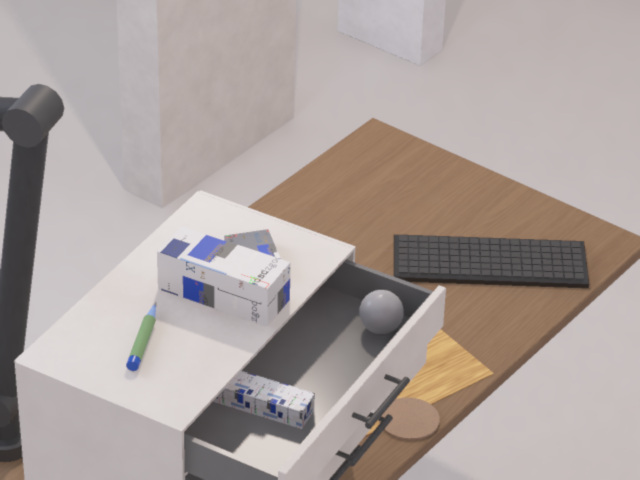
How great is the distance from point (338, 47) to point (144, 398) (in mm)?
3334

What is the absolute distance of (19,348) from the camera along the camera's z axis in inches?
129.61

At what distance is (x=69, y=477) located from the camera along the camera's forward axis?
3.04 meters

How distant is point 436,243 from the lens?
3.89m

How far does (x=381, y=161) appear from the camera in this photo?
4.13 meters

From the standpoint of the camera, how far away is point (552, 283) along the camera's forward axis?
381.7cm

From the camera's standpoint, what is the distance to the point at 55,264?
207.61 inches

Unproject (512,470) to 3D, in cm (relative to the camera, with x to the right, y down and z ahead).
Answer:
(43.5, 52.0, 470.9)

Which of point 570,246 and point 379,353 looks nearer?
point 379,353

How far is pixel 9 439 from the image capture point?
3409mm

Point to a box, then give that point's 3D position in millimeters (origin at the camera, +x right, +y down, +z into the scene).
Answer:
(224, 276), at (-138, 53, 3024)

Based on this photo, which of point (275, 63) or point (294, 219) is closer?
point (294, 219)

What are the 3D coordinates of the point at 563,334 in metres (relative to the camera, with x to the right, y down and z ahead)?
(0.595, 0.231, 5.099)

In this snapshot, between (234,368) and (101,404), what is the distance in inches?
7.72

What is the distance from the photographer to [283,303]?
307.0 centimetres

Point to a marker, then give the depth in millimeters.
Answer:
(141, 340), 2981 millimeters

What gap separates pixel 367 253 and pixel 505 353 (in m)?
0.37

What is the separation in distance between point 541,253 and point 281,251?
33.09 inches

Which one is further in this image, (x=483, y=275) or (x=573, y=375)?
(x=573, y=375)
